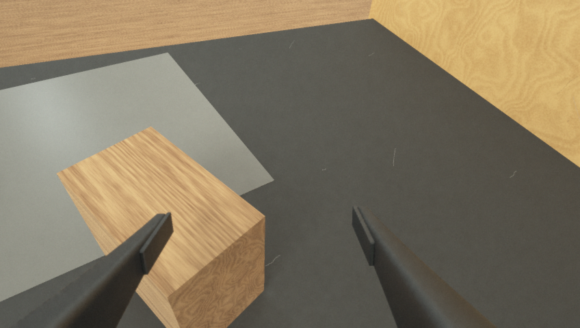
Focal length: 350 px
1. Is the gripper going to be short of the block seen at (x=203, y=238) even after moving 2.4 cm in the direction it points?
no
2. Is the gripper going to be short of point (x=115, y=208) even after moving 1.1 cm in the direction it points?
yes
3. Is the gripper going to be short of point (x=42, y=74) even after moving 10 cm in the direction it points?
yes
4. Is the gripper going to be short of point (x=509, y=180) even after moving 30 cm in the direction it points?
no
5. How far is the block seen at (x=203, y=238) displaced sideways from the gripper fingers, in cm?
Close to 2.9 cm to the left.
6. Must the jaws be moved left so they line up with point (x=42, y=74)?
yes
